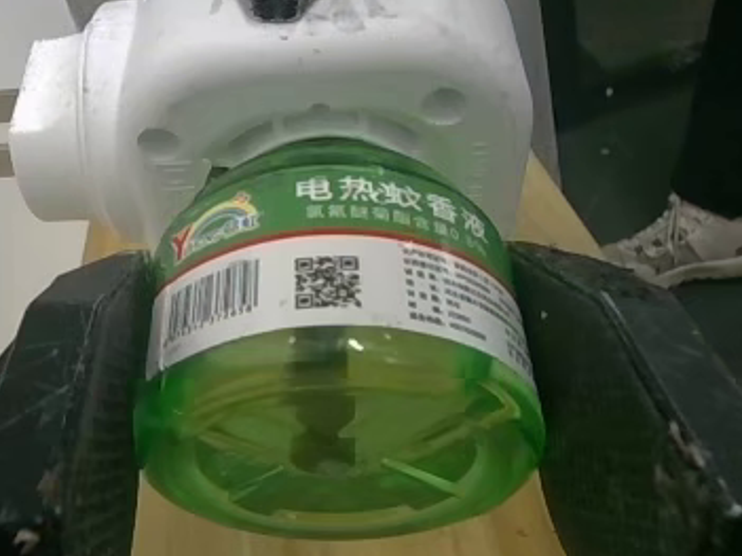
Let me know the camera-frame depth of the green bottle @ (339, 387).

about 71 mm

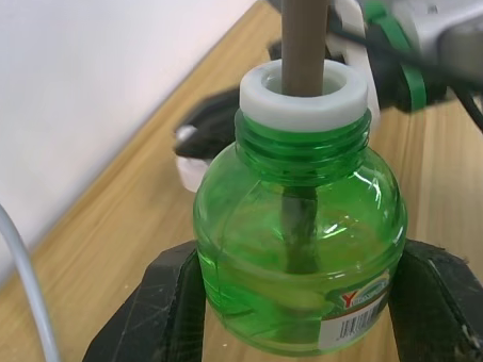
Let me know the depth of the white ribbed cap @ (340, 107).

about 64 mm

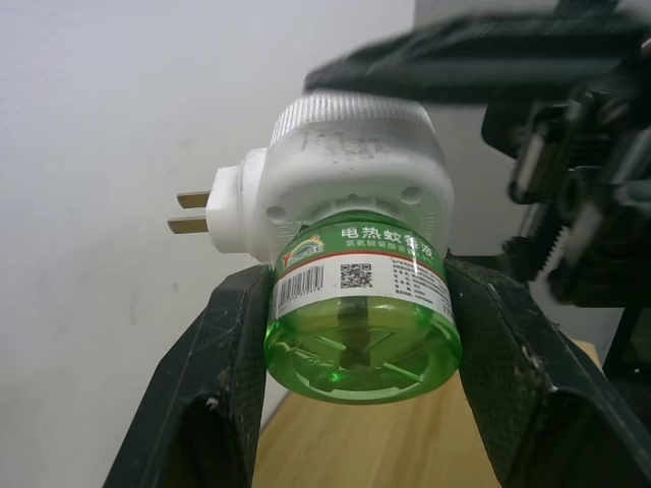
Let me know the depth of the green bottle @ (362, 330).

about 72 mm

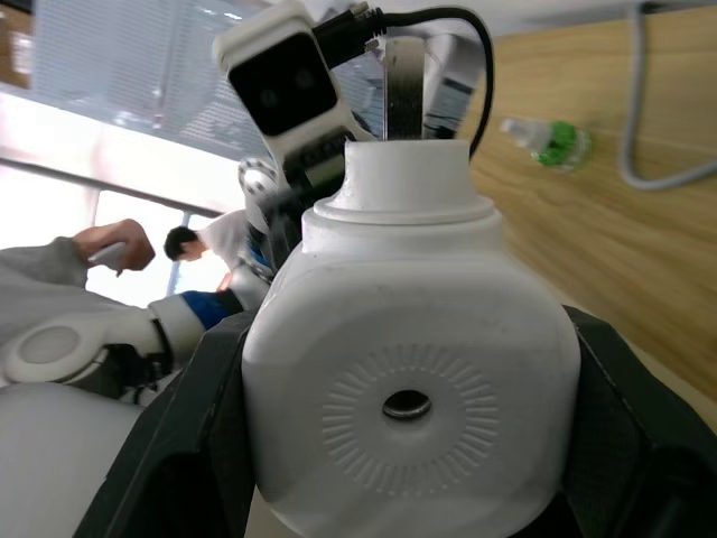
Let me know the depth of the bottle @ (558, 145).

about 429 mm

